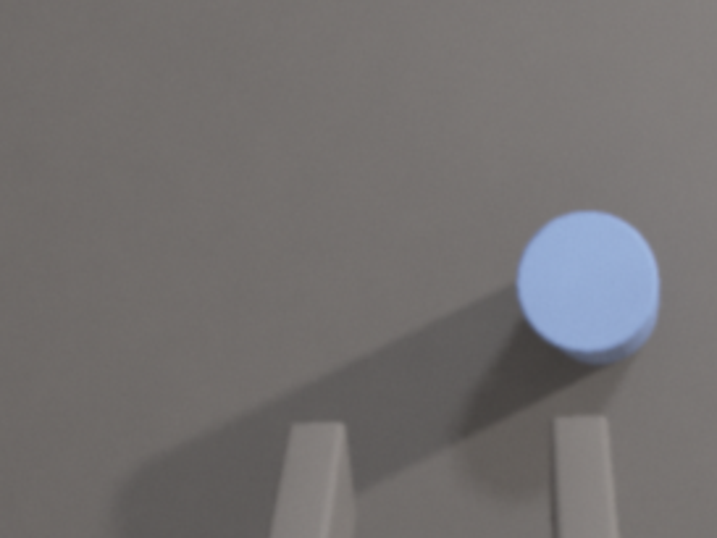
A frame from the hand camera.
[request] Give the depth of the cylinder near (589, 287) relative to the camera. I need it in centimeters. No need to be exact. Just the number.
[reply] 30
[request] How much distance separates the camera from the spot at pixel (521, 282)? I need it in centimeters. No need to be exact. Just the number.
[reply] 31
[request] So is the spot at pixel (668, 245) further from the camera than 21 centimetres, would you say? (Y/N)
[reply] Y.
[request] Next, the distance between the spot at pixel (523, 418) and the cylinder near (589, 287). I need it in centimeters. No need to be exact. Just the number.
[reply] 8
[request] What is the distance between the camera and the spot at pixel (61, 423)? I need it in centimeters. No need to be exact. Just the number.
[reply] 40
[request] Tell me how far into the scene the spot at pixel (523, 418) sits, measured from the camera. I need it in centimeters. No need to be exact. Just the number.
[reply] 37
